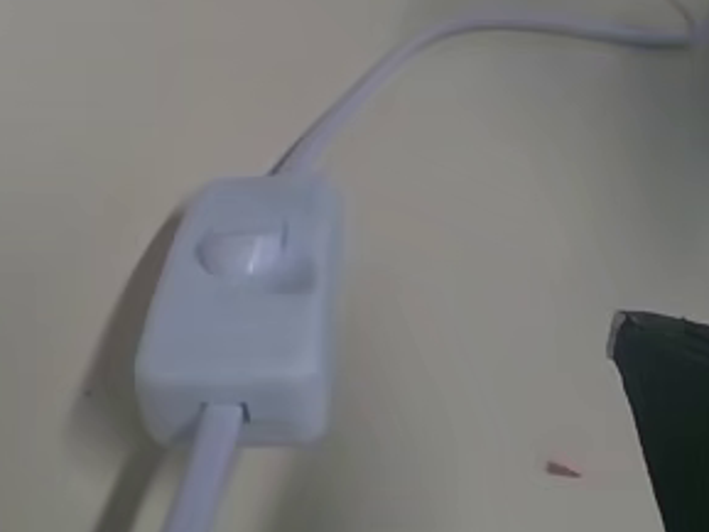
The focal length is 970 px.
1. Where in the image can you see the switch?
<244, 300>
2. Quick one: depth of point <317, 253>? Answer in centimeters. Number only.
14.9
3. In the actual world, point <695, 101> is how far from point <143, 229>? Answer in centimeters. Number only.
20.3
